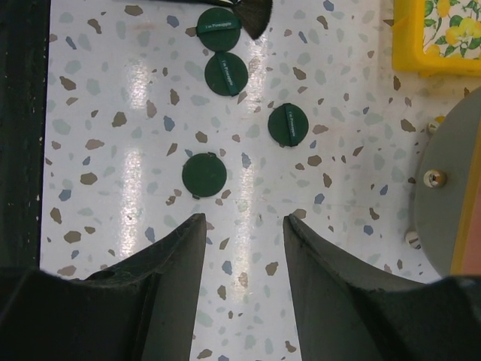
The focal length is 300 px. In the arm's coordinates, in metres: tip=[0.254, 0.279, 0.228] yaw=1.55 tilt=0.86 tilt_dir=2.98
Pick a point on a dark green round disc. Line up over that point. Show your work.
Dark green round disc: at (204, 173)
Where the gripper would land: (218, 195)
Error right in the image ≈ -0.018 m
Error up in the image ≈ 0.028 m
Image right, in the arm's axes = (cos(yaw), sin(yaw)) = (cos(1.55), sin(1.55)) = (0.021, 1.000)
Image up, in the arm's axes = (-sin(yaw), cos(yaw)) = (-1.000, 0.021)
Move = error right · image right + error up · image up = -0.018 · (0.021, 1.000) + 0.028 · (-1.000, 0.021) = (-0.028, -0.017) m
New position = tip + move = (0.254, 0.279) + (-0.028, -0.017) = (0.226, 0.262) m
Length of the move = √((-0.028)² + (-0.017)²) = 0.033 m
Already lined up (within 0.02 m)? 0.033 ≥ 0.02, so no
